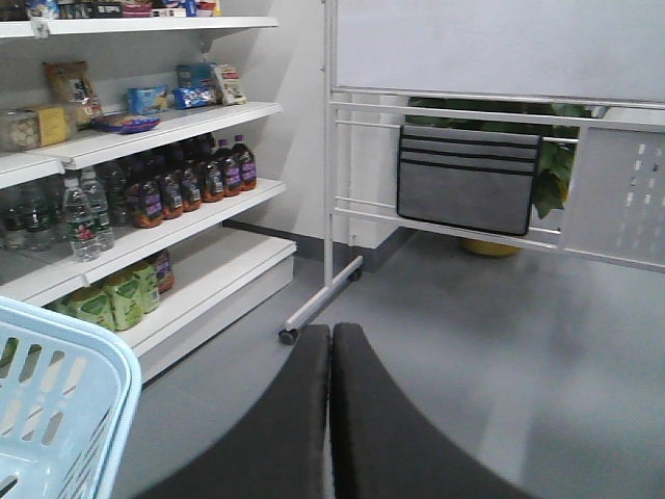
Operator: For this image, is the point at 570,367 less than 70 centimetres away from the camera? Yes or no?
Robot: No.
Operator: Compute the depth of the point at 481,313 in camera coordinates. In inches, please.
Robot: 74.6 inches.
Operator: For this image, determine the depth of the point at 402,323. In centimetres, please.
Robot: 183.1 centimetres.
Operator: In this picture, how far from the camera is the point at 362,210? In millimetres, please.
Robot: 2093 millimetres.
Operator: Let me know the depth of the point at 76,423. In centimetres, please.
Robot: 39.5 centimetres.
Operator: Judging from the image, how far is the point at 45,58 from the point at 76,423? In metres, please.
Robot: 1.398 metres.
